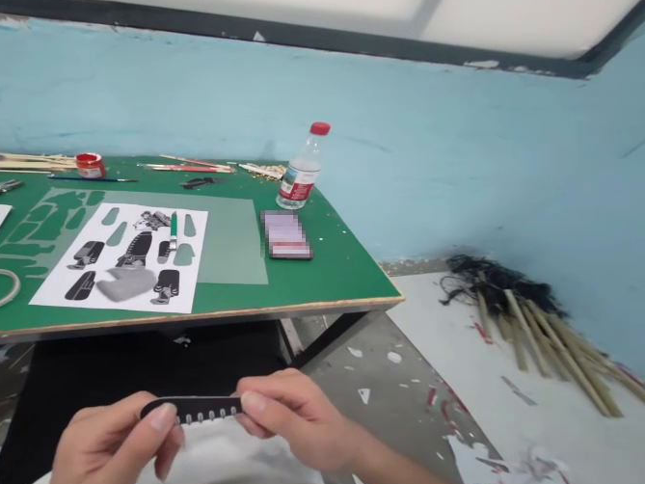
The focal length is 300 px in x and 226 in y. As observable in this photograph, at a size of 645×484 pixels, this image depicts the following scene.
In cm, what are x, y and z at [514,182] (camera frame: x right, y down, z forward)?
(67.1, -29.2, 136.9)

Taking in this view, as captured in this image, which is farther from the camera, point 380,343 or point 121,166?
point 380,343

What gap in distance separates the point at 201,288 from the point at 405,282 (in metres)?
1.436

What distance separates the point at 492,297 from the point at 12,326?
6.065 ft

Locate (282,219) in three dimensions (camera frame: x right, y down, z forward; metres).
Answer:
(-0.084, -0.061, 0.616)

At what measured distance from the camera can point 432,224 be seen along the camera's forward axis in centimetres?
154.9

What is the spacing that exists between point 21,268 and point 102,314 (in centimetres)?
16.6

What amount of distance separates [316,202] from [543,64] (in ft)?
2.608

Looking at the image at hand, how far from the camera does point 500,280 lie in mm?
1810

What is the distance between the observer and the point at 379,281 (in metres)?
0.549

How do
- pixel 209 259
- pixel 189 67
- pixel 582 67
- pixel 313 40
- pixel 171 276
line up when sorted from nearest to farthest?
pixel 171 276 < pixel 209 259 < pixel 189 67 < pixel 313 40 < pixel 582 67

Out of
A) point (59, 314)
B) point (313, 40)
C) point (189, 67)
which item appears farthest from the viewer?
point (313, 40)

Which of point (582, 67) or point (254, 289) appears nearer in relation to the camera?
point (254, 289)

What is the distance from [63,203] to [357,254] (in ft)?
1.878

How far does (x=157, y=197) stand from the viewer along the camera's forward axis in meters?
0.564

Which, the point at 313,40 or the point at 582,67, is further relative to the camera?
the point at 582,67

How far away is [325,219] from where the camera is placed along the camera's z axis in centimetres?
66.0

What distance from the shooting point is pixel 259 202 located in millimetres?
658

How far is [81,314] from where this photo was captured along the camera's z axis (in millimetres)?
322

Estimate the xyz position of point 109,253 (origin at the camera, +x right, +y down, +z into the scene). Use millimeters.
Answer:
(-337, 24, 413)

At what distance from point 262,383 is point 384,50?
92.4cm

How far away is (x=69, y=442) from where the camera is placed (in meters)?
0.149

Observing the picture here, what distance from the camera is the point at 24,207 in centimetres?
42.8
